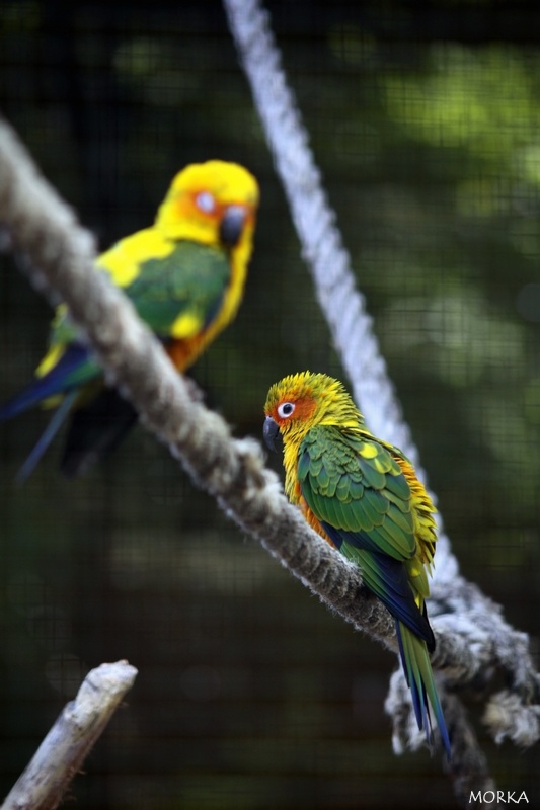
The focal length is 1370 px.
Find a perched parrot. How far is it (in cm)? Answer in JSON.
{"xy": [364, 511], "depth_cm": 85.9}
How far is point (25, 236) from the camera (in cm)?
61.4
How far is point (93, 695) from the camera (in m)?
0.83
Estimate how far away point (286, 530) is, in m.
0.76
